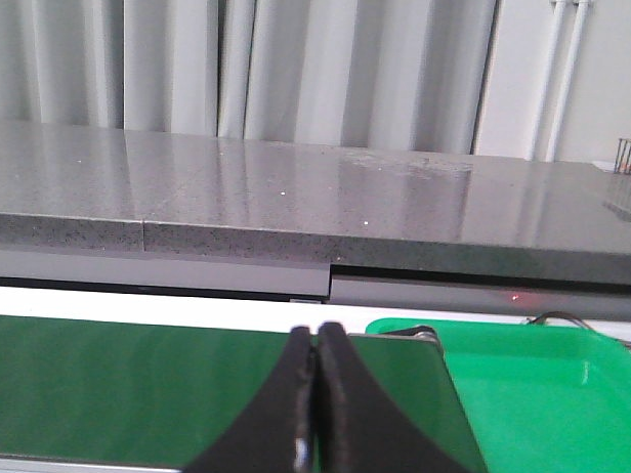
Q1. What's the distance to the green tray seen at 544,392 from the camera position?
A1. 49.2 cm

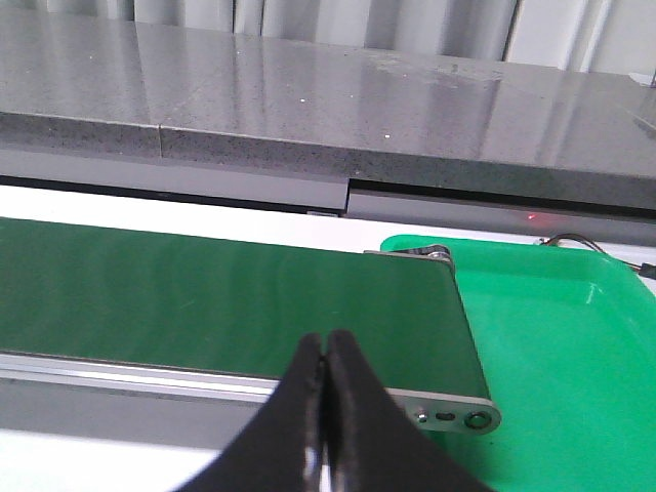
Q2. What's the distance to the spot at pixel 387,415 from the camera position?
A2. 7.8 cm

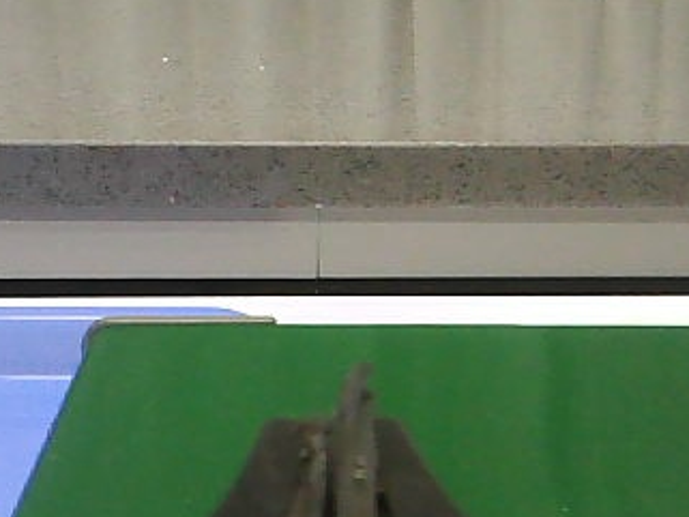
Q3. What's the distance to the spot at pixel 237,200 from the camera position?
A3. 60.8 cm

